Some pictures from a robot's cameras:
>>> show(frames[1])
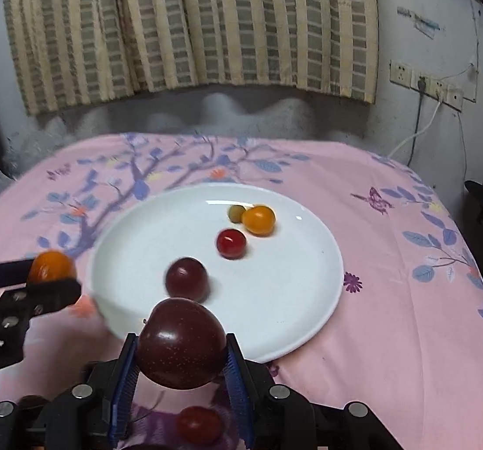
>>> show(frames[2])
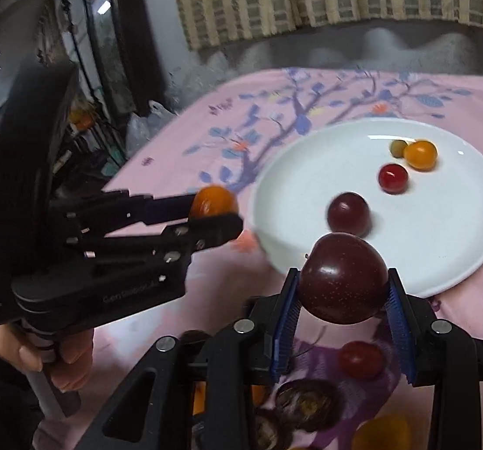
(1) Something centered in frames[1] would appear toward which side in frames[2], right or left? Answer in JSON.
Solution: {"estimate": "right"}
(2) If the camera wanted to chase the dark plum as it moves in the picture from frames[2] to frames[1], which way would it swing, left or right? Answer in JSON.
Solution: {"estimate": "left"}
